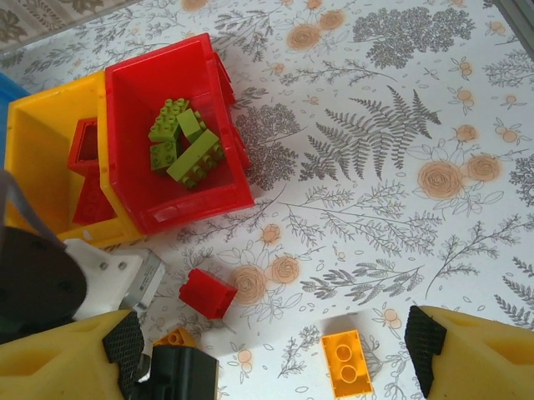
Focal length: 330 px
Input: To close the sideways distance to the orange brick near (346,363), should the arm shift right or left as seen by the wrist camera?
Output: right
Input: If this photo were printed on thin paper and viewed from the back against a light, which side would the yellow bin near (33,142) be on, right or left?
Output: right
Input: Is the pixel column number of the yellow bin near (33,142) higher than that of the image's centre column?
Output: no
